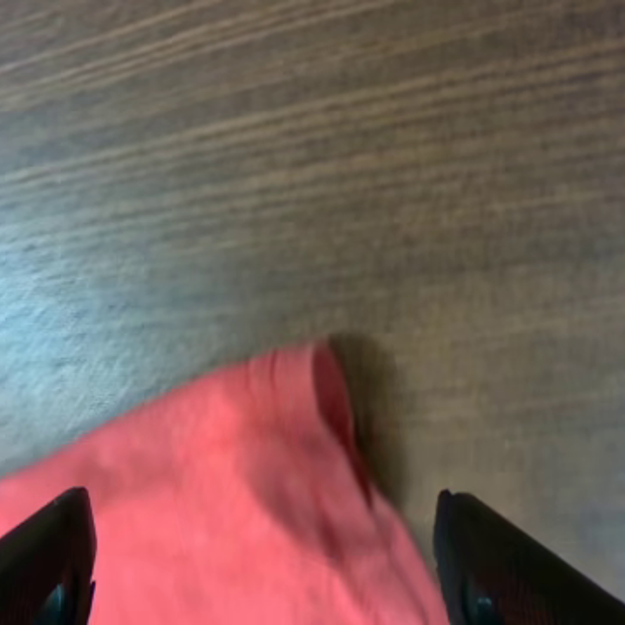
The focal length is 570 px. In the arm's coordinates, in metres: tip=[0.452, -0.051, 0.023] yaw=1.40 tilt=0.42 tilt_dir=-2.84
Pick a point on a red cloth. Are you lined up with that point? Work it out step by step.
Red cloth: at (254, 535)
Spot straight below the gripper: (304, 462)
Offset right in the picture ≈ -0.011 m
Offset up in the picture ≈ -0.018 m
Picture right, in the arm's axes = (cos(yaw), sin(yaw)) = (cos(1.40), sin(1.40)) = (0.170, 0.985)
Picture up, in the arm's axes = (-sin(yaw), cos(yaw)) = (-0.985, 0.170)
Move = offset right × picture right + offset up × picture up = -0.011 × (0.170, 0.985) + (-0.018) × (-0.985, 0.170) = (0.016, -0.014) m
Goal = tip + move = (0.452, -0.051) + (0.016, -0.014) = (0.468, -0.065) m
Distance to move = √(0.016² + (-0.014)²) = 0.021 m
Lined up (within 0.02 m)? 0.021 ≥ 0.02, so no
